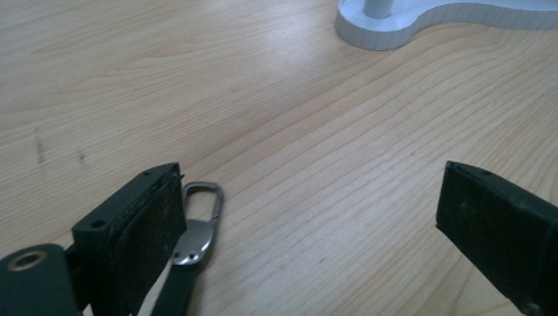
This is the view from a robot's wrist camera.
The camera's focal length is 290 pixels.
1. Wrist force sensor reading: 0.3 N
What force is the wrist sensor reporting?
0.3 N
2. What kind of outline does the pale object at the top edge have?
Curvy, with a rounded end
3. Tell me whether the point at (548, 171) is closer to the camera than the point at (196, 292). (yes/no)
No.
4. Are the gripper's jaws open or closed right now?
Open
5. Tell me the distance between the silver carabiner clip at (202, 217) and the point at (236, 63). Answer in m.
0.114
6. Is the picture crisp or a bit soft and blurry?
A bit soft and blurry
